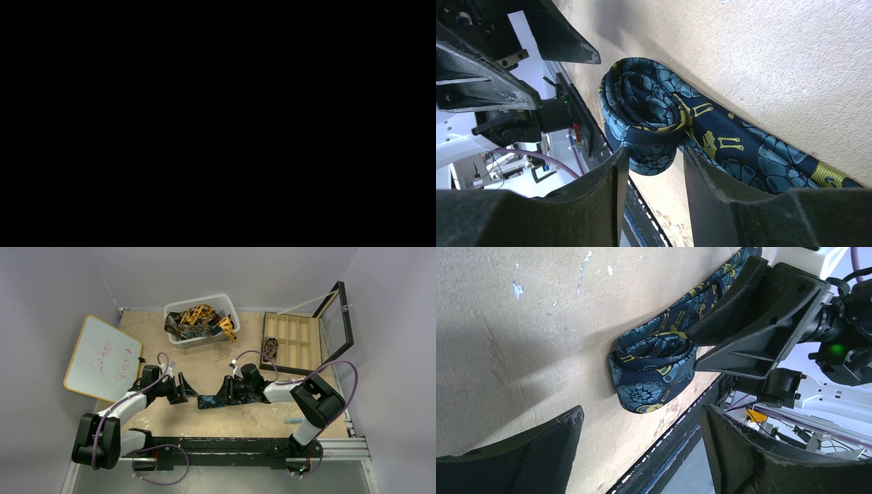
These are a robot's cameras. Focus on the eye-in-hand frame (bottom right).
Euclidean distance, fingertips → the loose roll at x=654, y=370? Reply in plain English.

4.0 centimetres from the fingertips.

